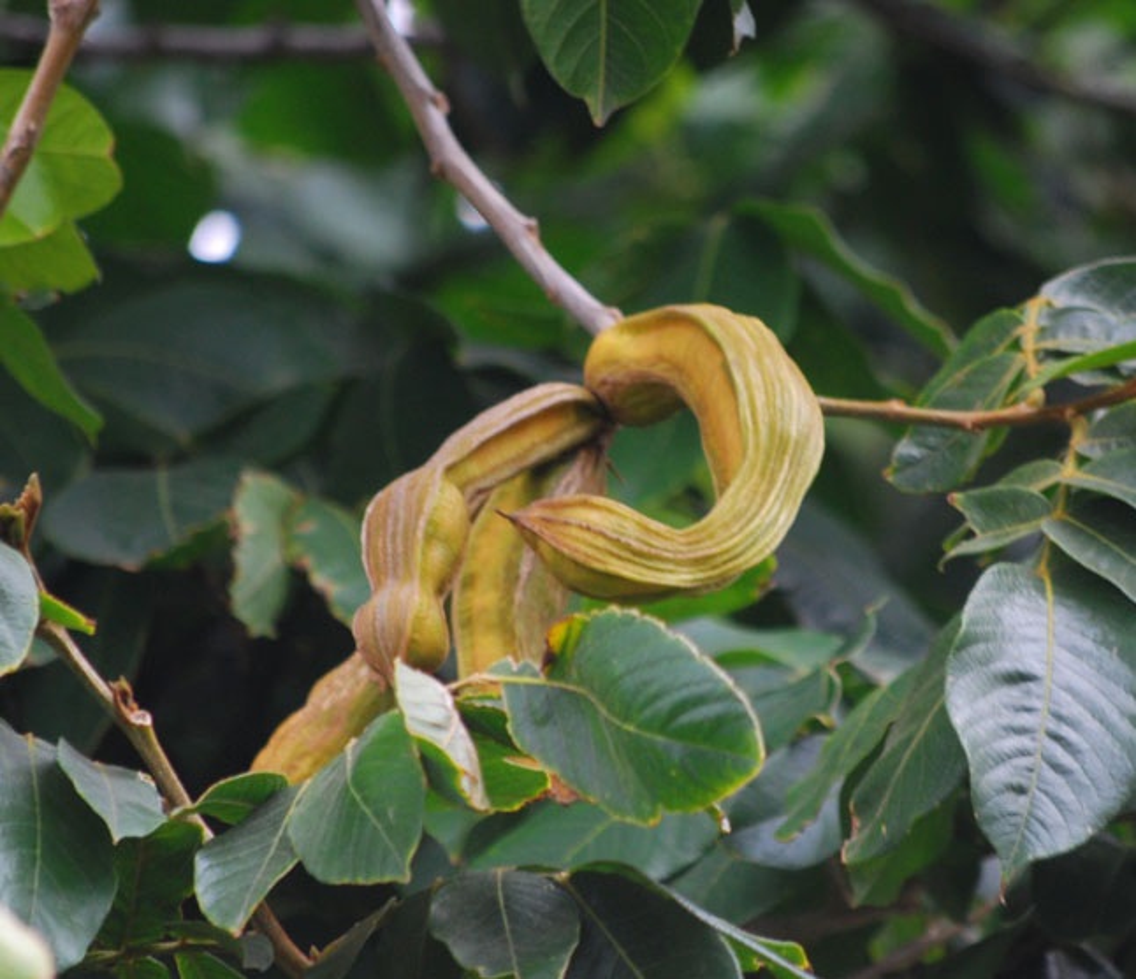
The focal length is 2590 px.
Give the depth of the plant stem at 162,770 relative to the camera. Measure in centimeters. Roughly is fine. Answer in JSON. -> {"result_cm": 72}
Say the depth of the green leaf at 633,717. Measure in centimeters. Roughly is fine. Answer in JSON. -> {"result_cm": 67}
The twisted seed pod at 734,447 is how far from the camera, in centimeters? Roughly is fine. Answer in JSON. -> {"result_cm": 73}
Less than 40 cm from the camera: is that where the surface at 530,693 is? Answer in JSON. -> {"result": false}
